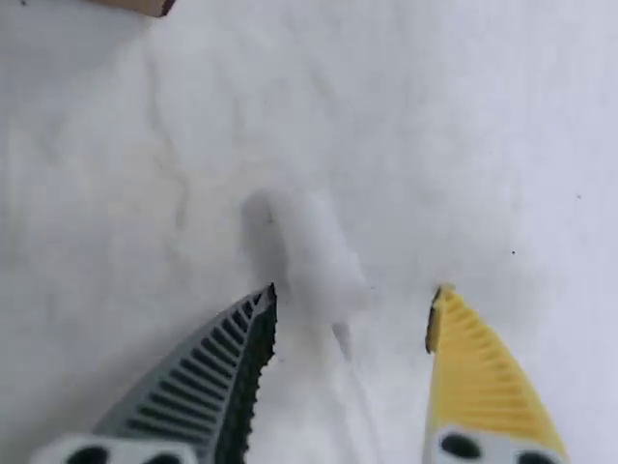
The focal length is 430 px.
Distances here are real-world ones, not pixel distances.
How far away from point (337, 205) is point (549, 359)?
0.465 feet

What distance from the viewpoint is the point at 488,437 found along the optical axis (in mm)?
76

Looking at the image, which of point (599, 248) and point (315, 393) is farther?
point (599, 248)

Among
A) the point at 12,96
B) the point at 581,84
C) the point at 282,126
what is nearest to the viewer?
the point at 12,96

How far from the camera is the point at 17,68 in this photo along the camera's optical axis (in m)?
0.117

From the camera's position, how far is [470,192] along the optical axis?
18.9cm

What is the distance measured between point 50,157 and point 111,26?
1.63 inches

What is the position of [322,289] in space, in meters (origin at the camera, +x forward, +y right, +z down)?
(0.158, 0.004, 0.020)

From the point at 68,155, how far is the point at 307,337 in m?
0.095

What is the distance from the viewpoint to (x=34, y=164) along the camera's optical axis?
4.68 inches

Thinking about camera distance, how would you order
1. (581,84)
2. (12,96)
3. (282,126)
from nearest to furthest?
(12,96)
(282,126)
(581,84)

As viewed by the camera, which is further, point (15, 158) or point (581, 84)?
point (581, 84)

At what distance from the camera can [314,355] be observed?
158mm

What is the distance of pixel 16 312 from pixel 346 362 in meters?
0.107

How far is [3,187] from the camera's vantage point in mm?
116

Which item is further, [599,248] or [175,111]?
[599,248]

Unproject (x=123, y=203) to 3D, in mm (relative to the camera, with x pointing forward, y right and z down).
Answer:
(129, -55, -9)

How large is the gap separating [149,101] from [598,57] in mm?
228

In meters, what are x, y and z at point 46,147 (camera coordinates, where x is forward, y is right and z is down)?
(0.120, -0.072, -0.024)

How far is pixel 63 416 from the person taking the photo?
0.403 feet

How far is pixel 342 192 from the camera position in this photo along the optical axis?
16.1 centimetres

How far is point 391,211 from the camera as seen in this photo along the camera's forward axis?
0.171 m

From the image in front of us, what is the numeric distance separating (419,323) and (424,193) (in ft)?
0.173
